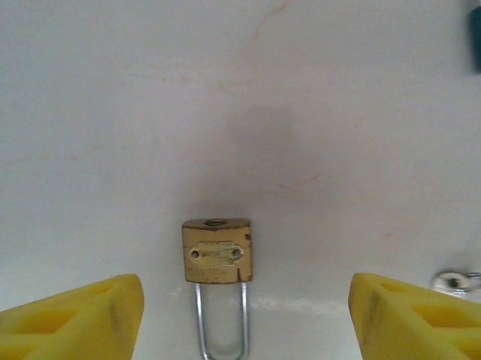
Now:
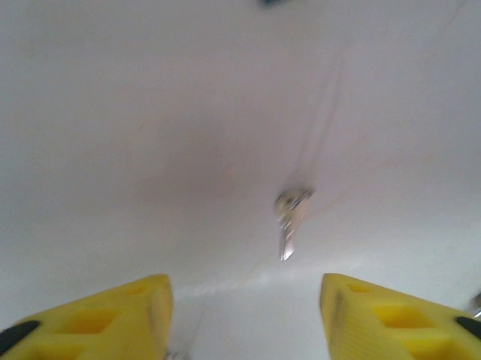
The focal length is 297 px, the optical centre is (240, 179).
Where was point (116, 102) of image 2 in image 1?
[292, 147]
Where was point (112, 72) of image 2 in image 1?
[294, 118]
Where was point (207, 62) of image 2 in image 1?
[390, 120]
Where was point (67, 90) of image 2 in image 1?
[249, 129]
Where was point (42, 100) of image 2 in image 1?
[225, 135]
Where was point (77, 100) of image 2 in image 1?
[256, 140]
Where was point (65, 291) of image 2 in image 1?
[202, 312]
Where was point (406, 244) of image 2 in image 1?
out of view
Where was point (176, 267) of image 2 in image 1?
[310, 316]
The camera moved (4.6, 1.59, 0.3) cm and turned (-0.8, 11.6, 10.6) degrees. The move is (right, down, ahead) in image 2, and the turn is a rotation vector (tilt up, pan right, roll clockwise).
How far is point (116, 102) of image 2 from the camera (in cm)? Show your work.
Match in image 1: (292, 147)
Lens distortion: small
With the camera's turn undone = (292, 147) rotated by (0.8, -11.6, -10.6) degrees = (225, 140)
Parallax in x = 225 - 116 = 109 px
Pixels from centre = 225 - 240 = -15 px
Depth = (focal length * move right - pixels from centre * move ahead) / parallax = (297 * 4.6 - (-15) * 0.3) / 109 = (1366.2 - (-4.5)) / 109 = 1370.7 / 109 = 12.6 cm
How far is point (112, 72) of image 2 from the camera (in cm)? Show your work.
Match in image 1: (294, 118)
Lens distortion: small
With the camera's turn undone = (294, 118) rotated by (0.8, -11.6, -10.6) degrees = (221, 111)
Parallax in x = 221 - 112 = 109 px
Pixels from centre = 221 - 240 = -19 px
Depth = (focal length * move right - pixels from centre * move ahead) / parallax = (297 * 4.6 - (-19) * 0.3) / 109 = (1366.2 - (-5.7)) / 109 = 1371.9 / 109 = 12.6 cm
